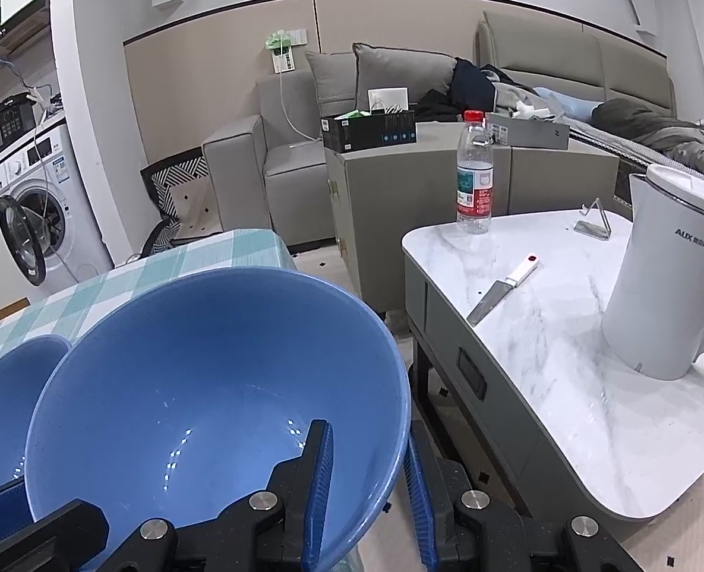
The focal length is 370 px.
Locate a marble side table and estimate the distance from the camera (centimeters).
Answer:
(587, 359), 35.3 centimeters

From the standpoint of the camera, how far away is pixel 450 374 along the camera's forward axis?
0.53m

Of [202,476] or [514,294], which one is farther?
[514,294]

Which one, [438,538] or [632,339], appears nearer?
[438,538]

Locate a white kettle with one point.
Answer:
(688, 270)

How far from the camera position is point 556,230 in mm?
642

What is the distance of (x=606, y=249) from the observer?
57.1cm

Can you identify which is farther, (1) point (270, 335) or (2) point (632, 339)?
(2) point (632, 339)

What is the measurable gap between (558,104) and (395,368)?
87.7 centimetres

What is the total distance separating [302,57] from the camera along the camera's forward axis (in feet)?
5.30

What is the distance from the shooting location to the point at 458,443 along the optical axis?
65.9 cm

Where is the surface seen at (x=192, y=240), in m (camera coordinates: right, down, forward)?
(-0.821, -0.258, 1.752)

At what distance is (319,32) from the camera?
5.205 feet

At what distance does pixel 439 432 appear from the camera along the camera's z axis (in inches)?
26.81

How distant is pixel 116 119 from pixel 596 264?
1.96 meters

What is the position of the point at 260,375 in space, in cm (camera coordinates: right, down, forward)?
(-5.1, 4.8, 19.3)

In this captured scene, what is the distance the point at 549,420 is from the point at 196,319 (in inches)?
12.45

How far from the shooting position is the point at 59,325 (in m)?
0.40

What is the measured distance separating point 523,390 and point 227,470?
29.4 centimetres

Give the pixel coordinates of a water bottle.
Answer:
(475,175)

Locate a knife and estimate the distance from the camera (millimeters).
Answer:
[504,288], 479 millimeters
